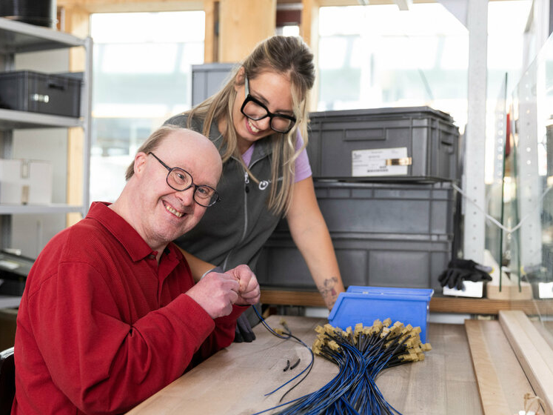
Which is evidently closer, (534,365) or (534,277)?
(534,365)

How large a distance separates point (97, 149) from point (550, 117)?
14.9 feet

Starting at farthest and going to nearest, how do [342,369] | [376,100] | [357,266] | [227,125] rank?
[376,100] > [357,266] > [227,125] > [342,369]

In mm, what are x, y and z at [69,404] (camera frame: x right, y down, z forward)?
(-348, 331, 991)

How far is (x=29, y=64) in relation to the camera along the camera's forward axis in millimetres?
3622

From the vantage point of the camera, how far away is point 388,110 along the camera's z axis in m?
1.99

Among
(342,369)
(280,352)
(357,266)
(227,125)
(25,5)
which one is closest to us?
(342,369)

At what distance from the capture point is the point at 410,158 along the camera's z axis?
1.96 metres

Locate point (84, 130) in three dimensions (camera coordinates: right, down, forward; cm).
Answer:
(-109, -44, 334)

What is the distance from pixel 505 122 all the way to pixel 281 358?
5.06 ft

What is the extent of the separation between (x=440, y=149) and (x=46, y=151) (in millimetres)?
2711

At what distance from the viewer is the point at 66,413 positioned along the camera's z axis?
990 millimetres

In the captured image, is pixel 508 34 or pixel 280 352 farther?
pixel 508 34

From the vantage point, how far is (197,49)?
498 centimetres

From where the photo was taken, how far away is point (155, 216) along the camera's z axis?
1.14 meters

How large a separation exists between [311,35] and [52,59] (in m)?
1.83

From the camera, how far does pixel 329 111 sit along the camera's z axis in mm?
2104

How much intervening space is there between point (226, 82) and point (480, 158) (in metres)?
0.94

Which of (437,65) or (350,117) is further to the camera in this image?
(437,65)

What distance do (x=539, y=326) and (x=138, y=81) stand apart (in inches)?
178

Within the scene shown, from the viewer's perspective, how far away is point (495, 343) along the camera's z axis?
146cm

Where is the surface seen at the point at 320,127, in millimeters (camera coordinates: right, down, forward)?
(157, -285, 2108)

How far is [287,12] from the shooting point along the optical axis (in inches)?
179
